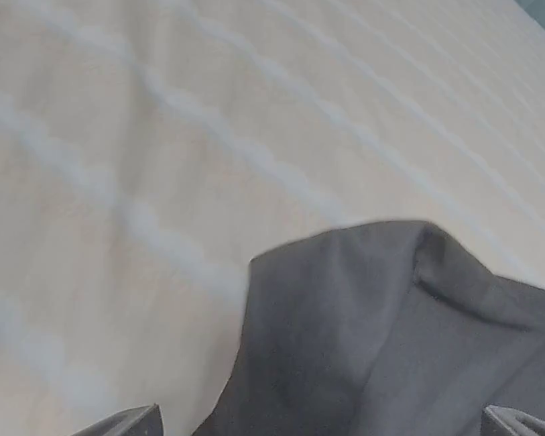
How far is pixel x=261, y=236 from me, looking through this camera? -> 0.190 m.
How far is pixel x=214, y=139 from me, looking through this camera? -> 0.207 m.
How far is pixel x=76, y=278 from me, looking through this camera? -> 0.148 m.
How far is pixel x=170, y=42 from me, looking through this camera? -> 0.229 m.
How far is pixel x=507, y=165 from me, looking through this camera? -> 0.322 m.
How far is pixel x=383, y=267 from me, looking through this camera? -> 0.175 m.
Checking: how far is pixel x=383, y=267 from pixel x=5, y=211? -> 0.192 m.
